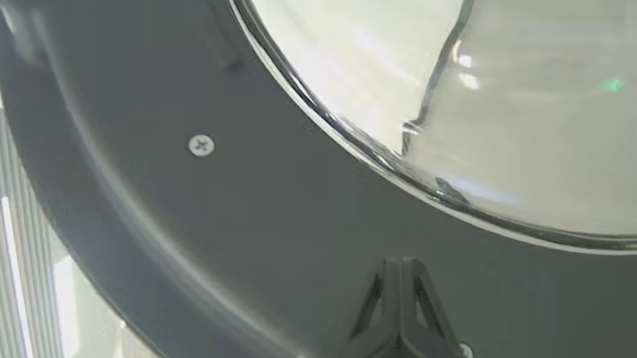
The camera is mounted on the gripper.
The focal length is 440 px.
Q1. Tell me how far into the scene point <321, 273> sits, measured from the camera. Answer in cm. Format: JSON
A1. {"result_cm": 10.2}

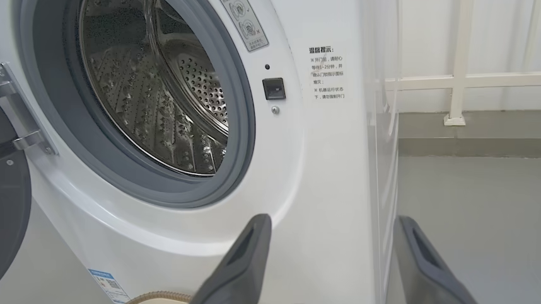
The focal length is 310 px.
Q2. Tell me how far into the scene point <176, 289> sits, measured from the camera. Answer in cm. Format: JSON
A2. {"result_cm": 57.0}

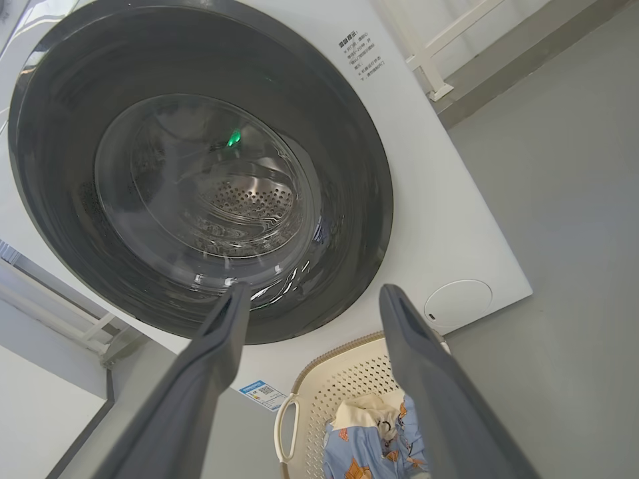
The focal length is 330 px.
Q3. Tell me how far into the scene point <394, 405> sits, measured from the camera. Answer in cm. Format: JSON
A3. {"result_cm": 57.5}

